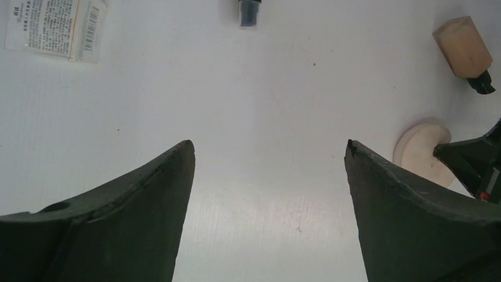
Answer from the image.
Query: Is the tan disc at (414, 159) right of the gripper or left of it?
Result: For the tan disc at (414, 159), it's right.
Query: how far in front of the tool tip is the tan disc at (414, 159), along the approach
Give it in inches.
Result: 4.4 inches.
